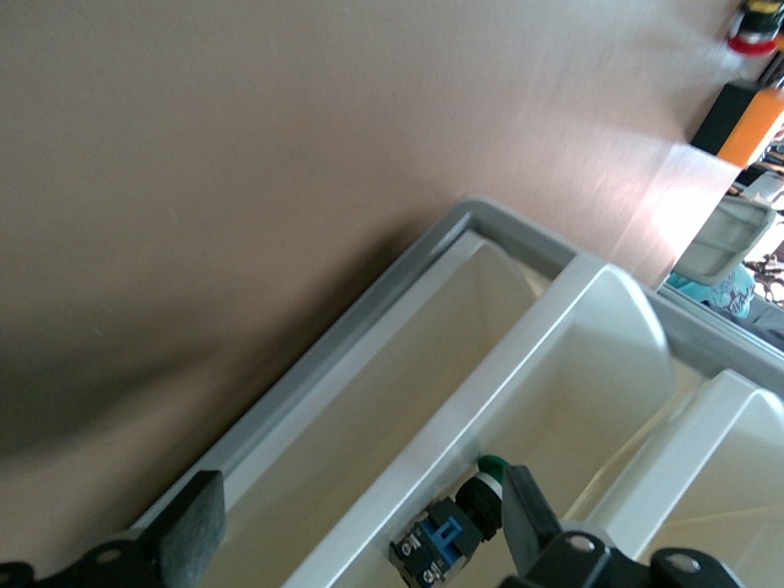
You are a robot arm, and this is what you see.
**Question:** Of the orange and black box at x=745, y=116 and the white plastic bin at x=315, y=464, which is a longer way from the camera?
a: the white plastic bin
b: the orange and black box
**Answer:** b

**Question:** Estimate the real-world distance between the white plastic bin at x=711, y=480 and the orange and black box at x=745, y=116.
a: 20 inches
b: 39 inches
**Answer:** a

